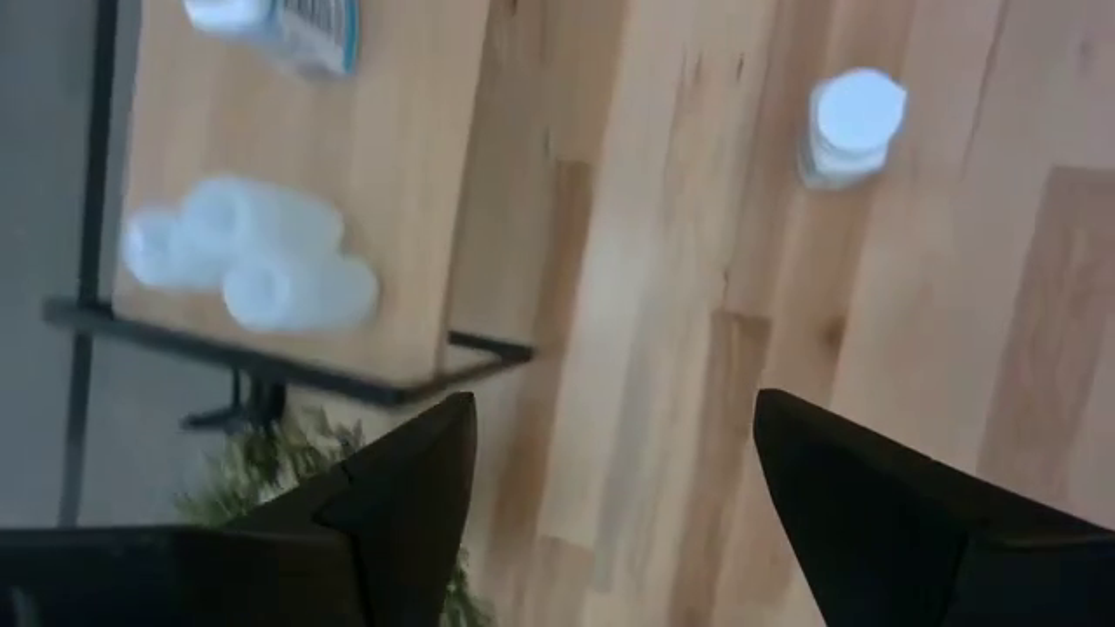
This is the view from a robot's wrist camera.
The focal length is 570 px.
**Which image half, right or left, should the arm drop a lid in so it shares a side with the white labelled bottle at pixel 291,295?**
Left.

**Would swinging the camera left bring the white labelled bottle at pixel 291,295 closer to the middle of the image?**
Yes.

